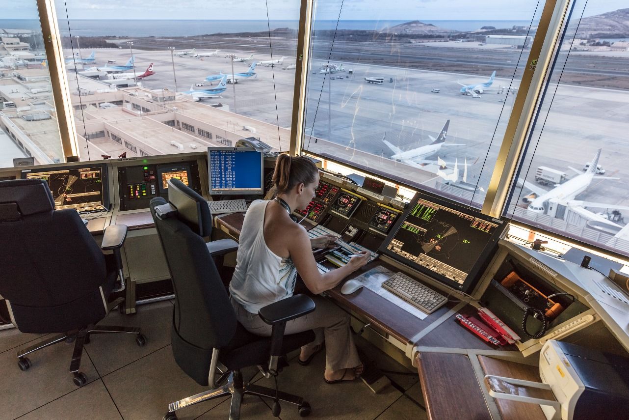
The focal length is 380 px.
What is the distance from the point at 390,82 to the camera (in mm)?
2959

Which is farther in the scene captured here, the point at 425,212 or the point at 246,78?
the point at 246,78

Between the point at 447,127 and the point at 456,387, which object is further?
the point at 447,127

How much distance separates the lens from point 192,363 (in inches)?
64.1

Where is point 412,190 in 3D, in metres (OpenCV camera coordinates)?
(0.73, -0.15, 2.82)

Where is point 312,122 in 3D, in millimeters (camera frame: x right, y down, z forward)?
(-16, -836, 3611)

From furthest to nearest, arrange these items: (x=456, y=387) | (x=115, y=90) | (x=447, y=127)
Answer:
(x=115, y=90), (x=447, y=127), (x=456, y=387)

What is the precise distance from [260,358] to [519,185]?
183cm

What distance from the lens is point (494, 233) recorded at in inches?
73.3

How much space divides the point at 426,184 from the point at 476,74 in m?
0.83

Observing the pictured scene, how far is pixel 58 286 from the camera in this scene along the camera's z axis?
1.97 metres

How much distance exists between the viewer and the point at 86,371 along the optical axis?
2285 millimetres

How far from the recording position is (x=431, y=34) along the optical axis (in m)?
2.69

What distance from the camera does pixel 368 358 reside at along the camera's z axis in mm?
2445

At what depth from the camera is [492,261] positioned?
1.86 metres

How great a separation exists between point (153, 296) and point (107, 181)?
95 centimetres

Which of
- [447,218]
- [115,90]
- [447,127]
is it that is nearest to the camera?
[447,218]

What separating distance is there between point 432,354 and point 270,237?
0.82 meters

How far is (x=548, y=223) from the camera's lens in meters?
2.23

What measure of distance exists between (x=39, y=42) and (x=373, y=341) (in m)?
3.32

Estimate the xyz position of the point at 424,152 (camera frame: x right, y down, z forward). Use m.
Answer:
(0.83, -0.44, 2.88)

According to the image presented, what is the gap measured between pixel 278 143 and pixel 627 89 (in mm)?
2744

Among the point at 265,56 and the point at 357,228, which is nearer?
the point at 357,228
